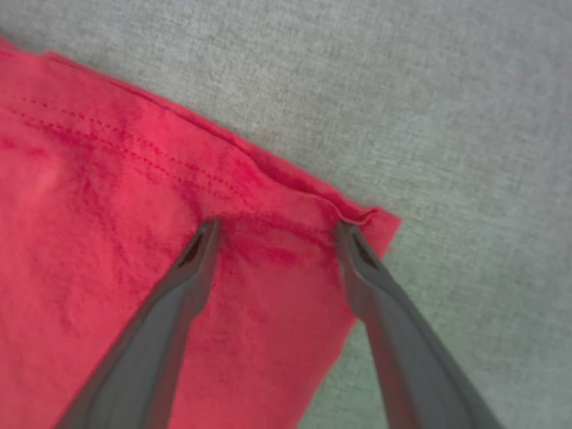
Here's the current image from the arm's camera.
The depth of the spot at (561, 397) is 4.7 in.
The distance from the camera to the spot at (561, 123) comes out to 3.9 in.
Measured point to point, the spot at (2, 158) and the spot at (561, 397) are 9.3 in apart.
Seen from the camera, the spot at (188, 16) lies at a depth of 3.6 in.
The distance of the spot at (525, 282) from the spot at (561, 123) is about 2.2 in.
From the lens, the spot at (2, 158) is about 3.7 in away.
